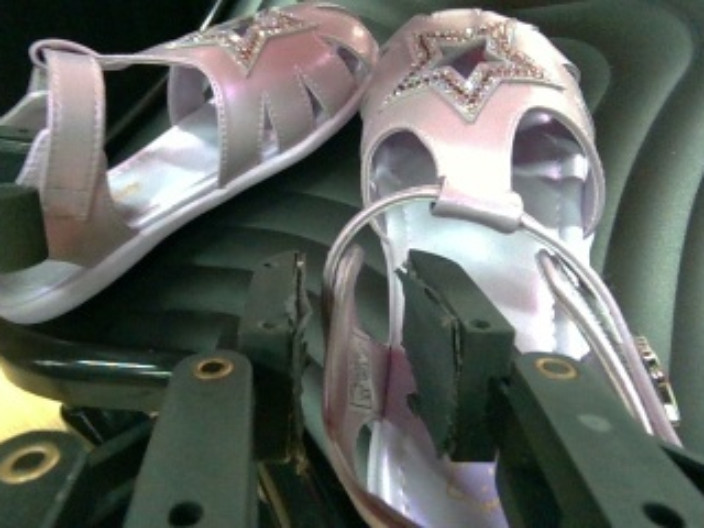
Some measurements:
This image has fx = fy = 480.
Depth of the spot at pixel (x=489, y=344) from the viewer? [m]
0.076
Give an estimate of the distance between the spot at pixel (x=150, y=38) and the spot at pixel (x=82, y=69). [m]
1.209
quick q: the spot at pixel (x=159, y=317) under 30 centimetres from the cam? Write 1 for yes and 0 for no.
1
